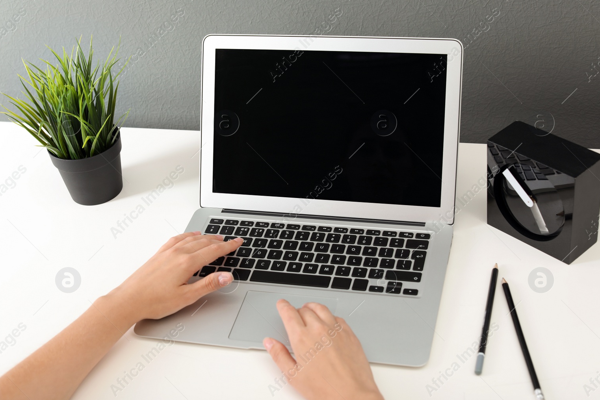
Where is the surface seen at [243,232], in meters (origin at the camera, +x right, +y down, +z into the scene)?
(-0.09, 0.05, 0.83)

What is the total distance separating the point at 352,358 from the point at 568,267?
0.37m

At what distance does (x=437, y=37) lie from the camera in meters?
0.99

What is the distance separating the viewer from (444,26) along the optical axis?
3.24 feet

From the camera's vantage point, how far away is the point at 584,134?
1.05 m

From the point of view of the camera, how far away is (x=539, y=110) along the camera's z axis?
3.42 ft

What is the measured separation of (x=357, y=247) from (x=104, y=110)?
54cm

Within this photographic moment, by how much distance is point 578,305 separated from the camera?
0.66m

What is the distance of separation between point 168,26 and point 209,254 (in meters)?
0.60

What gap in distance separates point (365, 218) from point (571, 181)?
0.31 meters

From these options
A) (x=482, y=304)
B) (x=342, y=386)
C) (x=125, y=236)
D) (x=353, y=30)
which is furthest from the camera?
(x=353, y=30)

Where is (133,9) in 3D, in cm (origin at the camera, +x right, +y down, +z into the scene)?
(-36, -42, 110)

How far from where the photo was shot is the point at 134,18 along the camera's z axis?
1.11m

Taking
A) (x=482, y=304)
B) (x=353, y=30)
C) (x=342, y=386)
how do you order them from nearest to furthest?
(x=342, y=386) < (x=482, y=304) < (x=353, y=30)

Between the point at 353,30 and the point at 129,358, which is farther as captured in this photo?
the point at 353,30

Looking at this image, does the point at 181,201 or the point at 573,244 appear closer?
the point at 573,244

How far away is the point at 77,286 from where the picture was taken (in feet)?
2.51

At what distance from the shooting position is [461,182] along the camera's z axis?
94cm

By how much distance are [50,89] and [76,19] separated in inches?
14.1

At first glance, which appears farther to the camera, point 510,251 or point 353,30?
point 353,30

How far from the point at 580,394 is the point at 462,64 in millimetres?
485

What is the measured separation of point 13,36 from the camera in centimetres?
118

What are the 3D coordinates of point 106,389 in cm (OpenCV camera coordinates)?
(-23, 23, 61)
